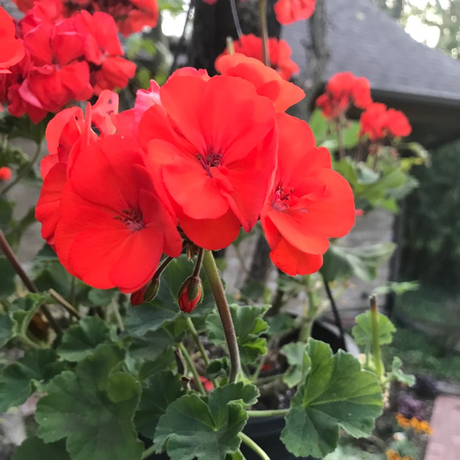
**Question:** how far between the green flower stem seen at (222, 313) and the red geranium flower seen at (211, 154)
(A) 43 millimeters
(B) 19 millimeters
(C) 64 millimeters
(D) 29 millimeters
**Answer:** C

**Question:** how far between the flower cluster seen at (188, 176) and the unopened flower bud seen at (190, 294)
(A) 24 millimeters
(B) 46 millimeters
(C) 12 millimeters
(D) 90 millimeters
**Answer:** B

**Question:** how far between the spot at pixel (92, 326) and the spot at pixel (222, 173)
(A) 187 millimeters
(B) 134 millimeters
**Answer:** A

